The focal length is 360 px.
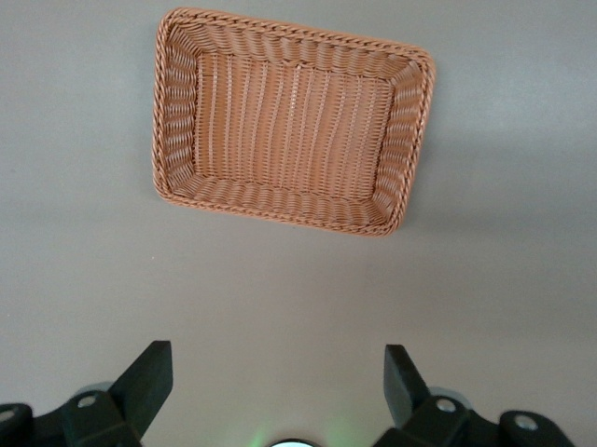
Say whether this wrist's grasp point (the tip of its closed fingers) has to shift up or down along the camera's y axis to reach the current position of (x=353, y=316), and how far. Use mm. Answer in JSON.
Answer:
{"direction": "down", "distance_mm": 87}

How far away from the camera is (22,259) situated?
1.960 ft

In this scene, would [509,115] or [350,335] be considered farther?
[350,335]

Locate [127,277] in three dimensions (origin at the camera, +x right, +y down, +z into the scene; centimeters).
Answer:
(-29.1, 8.3, 60.1)

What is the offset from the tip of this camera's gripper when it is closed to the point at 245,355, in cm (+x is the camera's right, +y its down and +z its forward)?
(-8.8, 16.5, 47.5)

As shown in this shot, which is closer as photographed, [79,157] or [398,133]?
[398,133]

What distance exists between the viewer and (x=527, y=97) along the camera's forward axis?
498mm

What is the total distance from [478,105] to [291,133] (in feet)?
0.87

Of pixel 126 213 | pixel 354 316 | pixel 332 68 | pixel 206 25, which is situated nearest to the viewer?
pixel 206 25

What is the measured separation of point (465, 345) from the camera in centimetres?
61.8

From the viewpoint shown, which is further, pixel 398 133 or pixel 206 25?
pixel 398 133

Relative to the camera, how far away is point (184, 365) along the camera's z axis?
25.59 inches

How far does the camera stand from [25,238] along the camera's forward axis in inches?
23.08

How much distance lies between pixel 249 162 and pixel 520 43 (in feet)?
1.32

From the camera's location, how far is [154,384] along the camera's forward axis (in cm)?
13.4

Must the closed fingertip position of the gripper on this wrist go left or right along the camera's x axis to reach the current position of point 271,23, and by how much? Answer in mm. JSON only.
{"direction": "left", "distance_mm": 25}

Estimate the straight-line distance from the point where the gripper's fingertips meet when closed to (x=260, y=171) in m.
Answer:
0.41

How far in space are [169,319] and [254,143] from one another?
0.34 metres

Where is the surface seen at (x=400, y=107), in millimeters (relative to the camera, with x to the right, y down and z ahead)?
(135, -164, 492)

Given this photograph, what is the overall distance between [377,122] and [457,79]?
0.12 metres

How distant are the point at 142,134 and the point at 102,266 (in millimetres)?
234

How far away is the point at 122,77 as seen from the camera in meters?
0.51

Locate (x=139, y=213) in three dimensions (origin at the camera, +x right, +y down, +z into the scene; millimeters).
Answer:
(-255, -22, 567)

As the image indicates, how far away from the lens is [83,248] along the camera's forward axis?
588 millimetres

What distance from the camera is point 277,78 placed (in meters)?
0.50

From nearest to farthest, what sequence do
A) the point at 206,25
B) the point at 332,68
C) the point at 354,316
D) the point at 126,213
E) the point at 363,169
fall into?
the point at 206,25
the point at 332,68
the point at 363,169
the point at 126,213
the point at 354,316

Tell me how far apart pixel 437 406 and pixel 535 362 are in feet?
2.17
